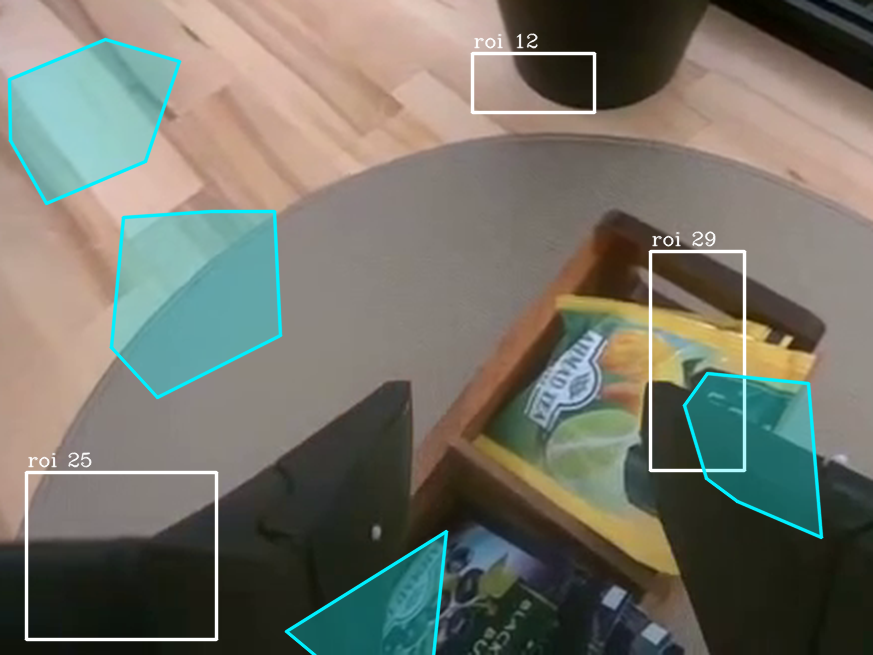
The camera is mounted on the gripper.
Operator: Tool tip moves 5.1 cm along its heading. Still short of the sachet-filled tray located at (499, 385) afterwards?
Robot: yes
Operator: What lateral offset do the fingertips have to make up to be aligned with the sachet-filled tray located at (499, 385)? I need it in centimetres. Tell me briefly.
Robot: Roughly 0.3 cm to the left for the sachet-filled tray located at (499, 385).
